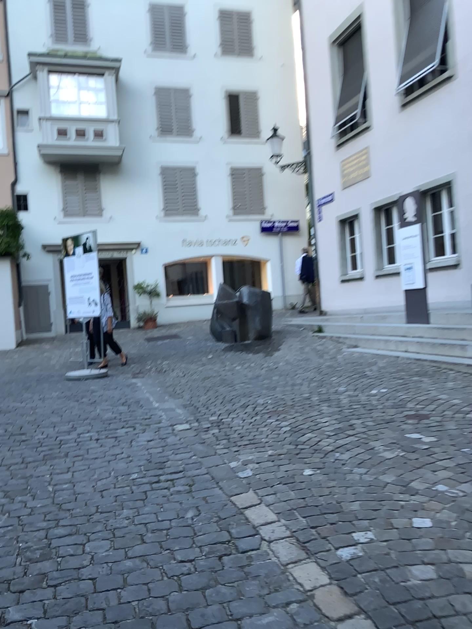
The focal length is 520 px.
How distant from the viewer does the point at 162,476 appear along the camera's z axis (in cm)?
348

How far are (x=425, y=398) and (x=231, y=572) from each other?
308 cm

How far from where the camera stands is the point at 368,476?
3.21 m

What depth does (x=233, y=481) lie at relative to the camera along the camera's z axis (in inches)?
131

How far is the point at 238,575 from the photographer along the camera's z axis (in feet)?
7.50

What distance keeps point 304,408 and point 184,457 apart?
4.89ft

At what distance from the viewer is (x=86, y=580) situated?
7.54 feet

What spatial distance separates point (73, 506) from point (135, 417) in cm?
191

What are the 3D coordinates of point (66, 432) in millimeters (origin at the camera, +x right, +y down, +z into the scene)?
(-1499, 1110, 4645)

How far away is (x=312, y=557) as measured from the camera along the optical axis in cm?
238

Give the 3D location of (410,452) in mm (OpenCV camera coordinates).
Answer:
(1189, 979, 3539)

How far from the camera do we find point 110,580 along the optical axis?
7.52 ft

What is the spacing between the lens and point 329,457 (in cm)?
360

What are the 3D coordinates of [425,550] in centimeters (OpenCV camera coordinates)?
(86, 110, 236)

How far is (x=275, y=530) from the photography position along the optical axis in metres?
2.65
